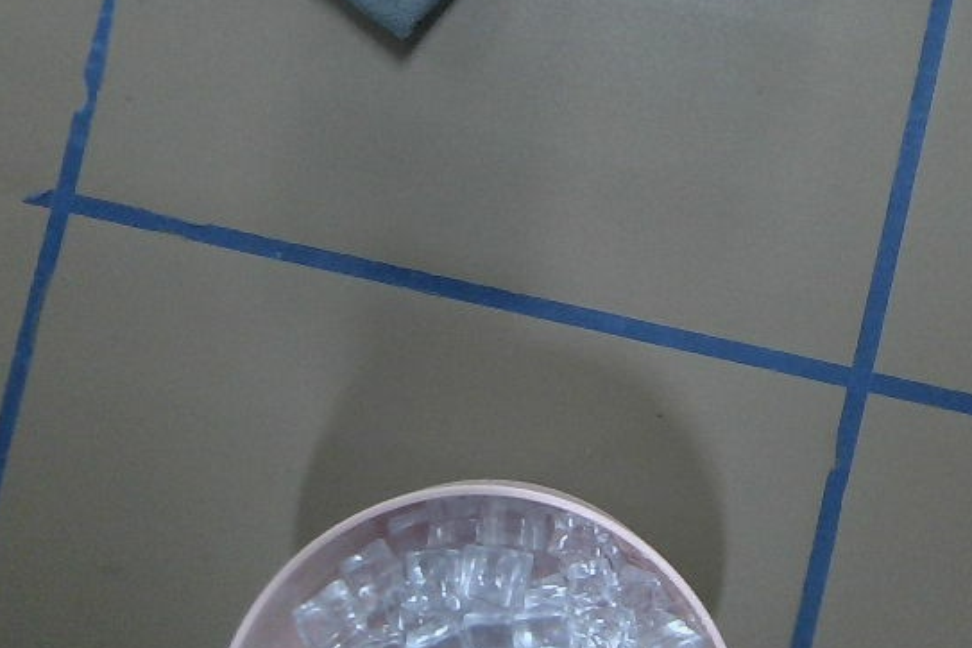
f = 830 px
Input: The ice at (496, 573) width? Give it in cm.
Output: roughly 2.6 centimeters
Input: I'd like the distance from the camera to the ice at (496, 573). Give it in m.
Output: roughly 0.339 meters
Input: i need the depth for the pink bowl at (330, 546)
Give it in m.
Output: roughly 0.318 meters
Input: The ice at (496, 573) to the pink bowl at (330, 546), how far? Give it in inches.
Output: roughly 2.7 inches
